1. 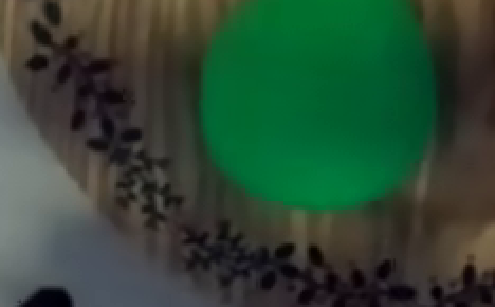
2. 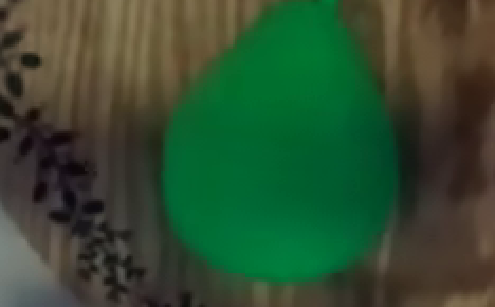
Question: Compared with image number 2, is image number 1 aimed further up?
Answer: no

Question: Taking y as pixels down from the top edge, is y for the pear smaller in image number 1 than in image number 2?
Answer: yes

